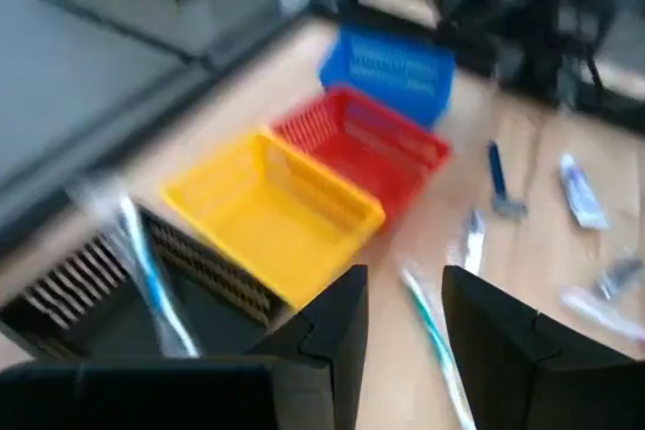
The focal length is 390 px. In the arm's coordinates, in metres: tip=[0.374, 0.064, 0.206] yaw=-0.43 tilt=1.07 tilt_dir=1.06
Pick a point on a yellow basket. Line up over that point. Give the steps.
Yellow basket: at (286, 216)
Spot straight below the gripper: below the image
Offset right in the image ≈ -0.064 m
Offset up in the image ≈ 0.188 m
Image right, in the arm's axes = (cos(yaw), sin(yaw)) = (cos(-0.43), sin(-0.43)) = (0.909, -0.417)
Image up, in the arm's axes = (-sin(yaw), cos(yaw)) = (0.417, 0.909)
Move = offset right × image right + offset up × image up = -0.064 × (0.909, -0.417) + 0.188 × (0.417, 0.909) = (0.020, 0.198) m
New position = tip + move = (0.374, 0.064) + (0.020, 0.198) = (0.394, 0.262) m
Distance to move = √(0.020² + 0.198²) = 0.199 m
Lined up to begin with (within 0.02 m)? 0.199 ≥ 0.02, so no
